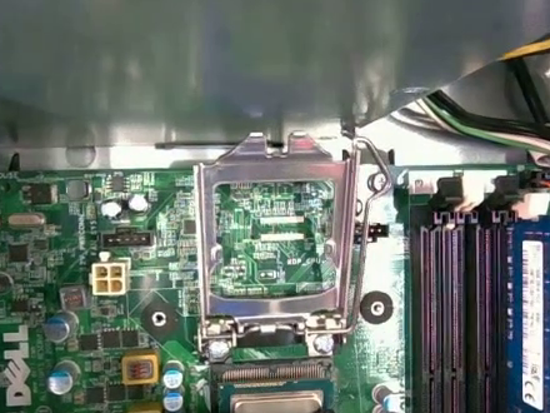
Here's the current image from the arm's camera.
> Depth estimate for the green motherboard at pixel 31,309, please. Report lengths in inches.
6 inches
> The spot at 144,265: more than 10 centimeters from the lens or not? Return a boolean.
true
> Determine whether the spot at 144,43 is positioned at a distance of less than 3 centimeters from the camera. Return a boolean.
false
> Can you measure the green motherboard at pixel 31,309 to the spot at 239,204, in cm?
8 centimeters
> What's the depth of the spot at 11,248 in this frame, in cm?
15 centimeters
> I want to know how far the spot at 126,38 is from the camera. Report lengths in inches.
3 inches
